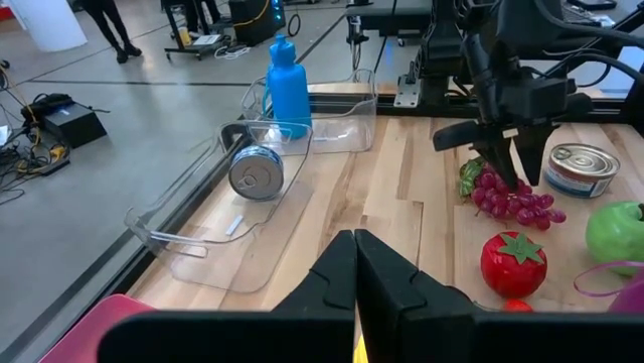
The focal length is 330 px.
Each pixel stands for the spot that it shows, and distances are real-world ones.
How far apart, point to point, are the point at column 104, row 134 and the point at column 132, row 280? 288.6 centimetres
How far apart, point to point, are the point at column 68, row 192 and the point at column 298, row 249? 238.7 centimetres
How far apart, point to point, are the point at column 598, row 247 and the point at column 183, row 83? 381.8 centimetres
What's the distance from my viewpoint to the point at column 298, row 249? 45.3 centimetres
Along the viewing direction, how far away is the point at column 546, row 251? 40.8 centimetres
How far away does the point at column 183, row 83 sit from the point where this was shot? 350.5 centimetres
